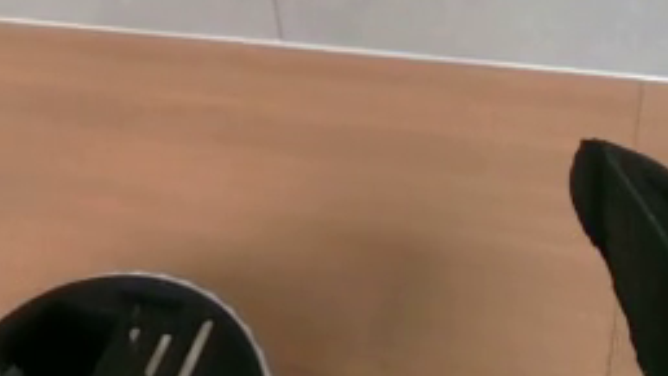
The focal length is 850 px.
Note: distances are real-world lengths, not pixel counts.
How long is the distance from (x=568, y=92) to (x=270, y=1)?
0.913 feet

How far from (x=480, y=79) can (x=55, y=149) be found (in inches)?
15.95

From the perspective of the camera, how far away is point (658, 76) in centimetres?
75.5

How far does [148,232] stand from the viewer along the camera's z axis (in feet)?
2.33

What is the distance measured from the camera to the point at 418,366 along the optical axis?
1.963 feet

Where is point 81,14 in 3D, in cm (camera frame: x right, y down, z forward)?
(-27.5, -18.9, 88.4)

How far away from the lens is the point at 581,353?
601 mm

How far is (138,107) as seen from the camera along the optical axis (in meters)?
0.82

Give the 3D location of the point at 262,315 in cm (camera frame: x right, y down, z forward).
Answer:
(-5.6, 9.5, 63.5)

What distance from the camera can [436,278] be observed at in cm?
65.4

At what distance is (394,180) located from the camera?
2.406ft

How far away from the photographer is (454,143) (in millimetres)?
750

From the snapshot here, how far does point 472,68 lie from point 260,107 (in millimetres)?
196

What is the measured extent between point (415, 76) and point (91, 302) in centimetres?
49.0

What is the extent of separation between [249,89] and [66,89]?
19.8cm

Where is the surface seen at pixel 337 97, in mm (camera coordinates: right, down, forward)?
(0, -85, 797)

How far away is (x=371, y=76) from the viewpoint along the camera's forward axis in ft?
2.64

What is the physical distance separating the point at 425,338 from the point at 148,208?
269 mm
